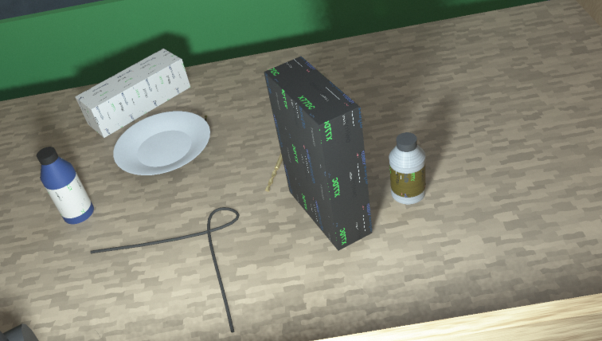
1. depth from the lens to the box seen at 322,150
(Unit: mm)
~799 mm
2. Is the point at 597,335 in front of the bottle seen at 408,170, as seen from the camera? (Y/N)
Y
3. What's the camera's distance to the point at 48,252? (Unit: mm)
~1013 mm
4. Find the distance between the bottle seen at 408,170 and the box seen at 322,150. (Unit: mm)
~188 mm
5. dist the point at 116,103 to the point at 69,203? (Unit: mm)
~264 mm
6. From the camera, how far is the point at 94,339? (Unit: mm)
~873 mm
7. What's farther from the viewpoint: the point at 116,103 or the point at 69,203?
The point at 116,103
